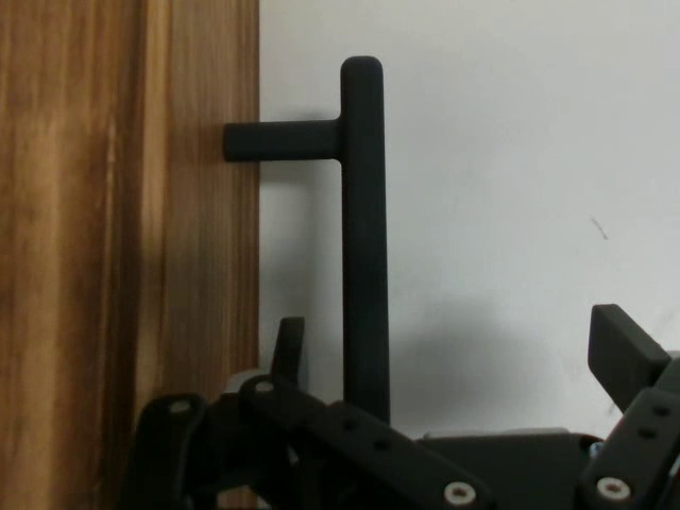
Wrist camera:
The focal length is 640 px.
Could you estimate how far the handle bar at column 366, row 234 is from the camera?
Approximately 208 millimetres.

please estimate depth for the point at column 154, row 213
Around 160 millimetres.

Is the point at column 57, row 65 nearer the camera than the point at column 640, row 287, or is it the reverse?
The point at column 57, row 65 is closest.

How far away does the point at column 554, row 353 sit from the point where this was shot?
Approximately 257 millimetres.

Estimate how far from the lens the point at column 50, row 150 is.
Somewhere near 153 millimetres.

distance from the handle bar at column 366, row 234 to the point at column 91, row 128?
Close to 89 millimetres.

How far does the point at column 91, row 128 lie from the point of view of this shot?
That's 154 millimetres.

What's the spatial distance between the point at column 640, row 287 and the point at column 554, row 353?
roughly 43 millimetres

